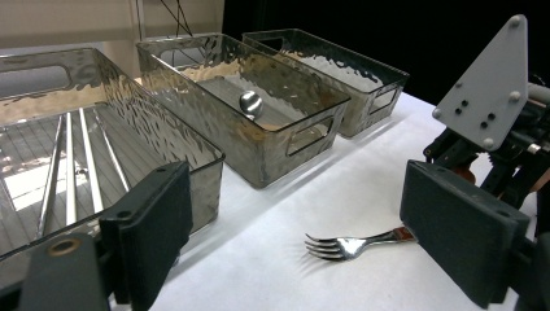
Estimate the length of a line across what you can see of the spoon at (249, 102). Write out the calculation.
Physical size: about 3.8 cm
Endpoints: (241, 95), (260, 113)
Size in the image = sqrt((260 - 241)^2 + (113 - 95)^2) = 26 px
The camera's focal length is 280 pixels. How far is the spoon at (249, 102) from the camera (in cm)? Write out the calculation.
Depth = focal length * physical size / size in the image = 280 * 3.8 / 26 = 40.9 cm
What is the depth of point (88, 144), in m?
0.310
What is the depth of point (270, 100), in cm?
45.9
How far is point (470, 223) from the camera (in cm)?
7.4
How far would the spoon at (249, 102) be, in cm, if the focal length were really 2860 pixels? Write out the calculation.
Depth = focal length * physical size / size in the image = 2860 * 3.8 / 26 = 418.0 cm
